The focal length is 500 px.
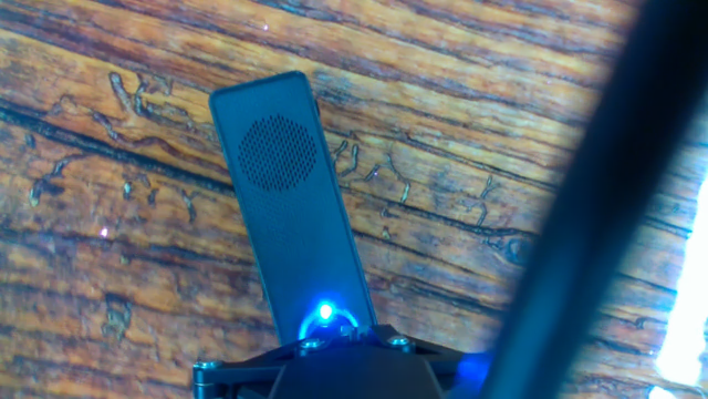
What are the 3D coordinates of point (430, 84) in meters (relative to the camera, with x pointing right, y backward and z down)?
(0.051, -0.348, -0.085)

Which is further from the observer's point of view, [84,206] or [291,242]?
[84,206]

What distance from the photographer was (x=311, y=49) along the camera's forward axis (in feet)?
1.131

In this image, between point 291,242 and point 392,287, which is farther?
point 392,287

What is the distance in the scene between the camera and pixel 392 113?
348 mm

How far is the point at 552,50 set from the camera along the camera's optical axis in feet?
1.145

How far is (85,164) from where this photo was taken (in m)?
0.346

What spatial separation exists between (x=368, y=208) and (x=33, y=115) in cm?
23.9

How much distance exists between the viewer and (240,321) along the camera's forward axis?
35.6 centimetres

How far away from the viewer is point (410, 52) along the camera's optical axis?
34.6 cm

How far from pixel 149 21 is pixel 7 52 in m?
0.101

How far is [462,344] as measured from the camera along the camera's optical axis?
35.9 cm

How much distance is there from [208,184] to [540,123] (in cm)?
23.6

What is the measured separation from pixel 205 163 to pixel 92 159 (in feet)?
0.252

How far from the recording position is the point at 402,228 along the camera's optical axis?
35.4 centimetres

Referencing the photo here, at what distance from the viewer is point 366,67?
34.6cm

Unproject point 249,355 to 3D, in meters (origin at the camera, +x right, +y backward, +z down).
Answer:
(-0.078, -0.357, 0.106)

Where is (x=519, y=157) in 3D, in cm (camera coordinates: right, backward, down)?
(11.4, -35.3, -3.4)

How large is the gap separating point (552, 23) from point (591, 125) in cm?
7.6

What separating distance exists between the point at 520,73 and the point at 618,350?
0.211 m
